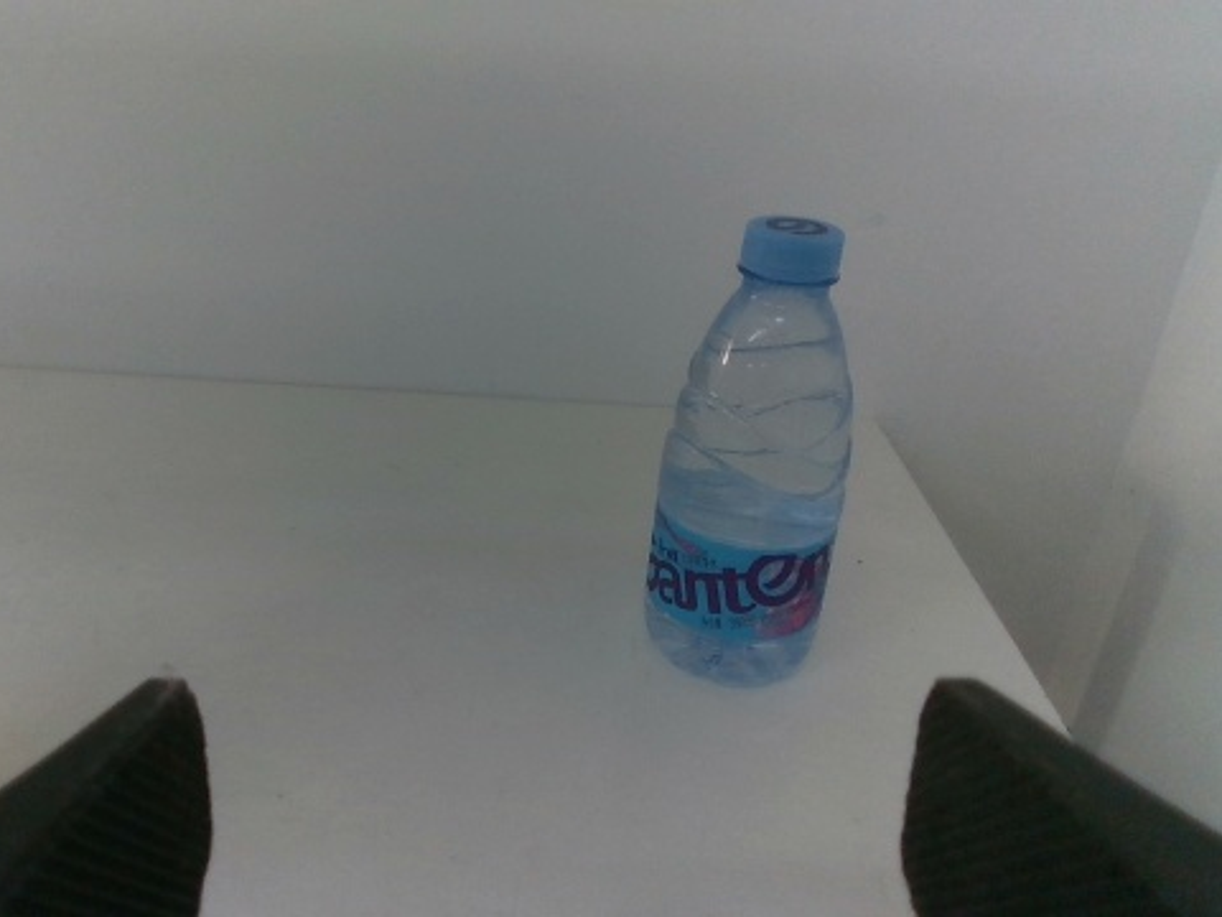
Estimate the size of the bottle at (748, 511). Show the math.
Physical size ≈ 16.1 cm
Opposite edges: (724, 680), (790, 216)
Size in the image = sqrt((790 - 724)^2 + (680 - 216)^2) = 469 px
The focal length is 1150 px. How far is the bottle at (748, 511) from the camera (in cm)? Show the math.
Distance from the camera = focal length * physical size / size in the image = 1150 * 16.1 / 469 = 39.5 cm
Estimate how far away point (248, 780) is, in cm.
35.6
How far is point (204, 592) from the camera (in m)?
0.443
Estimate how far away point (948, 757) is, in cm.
10.9
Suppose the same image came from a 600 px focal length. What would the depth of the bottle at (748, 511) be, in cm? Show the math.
Distance from the camera = focal length * physical size / size in the image = 600 * 16.1 / 469 = 20.6 cm
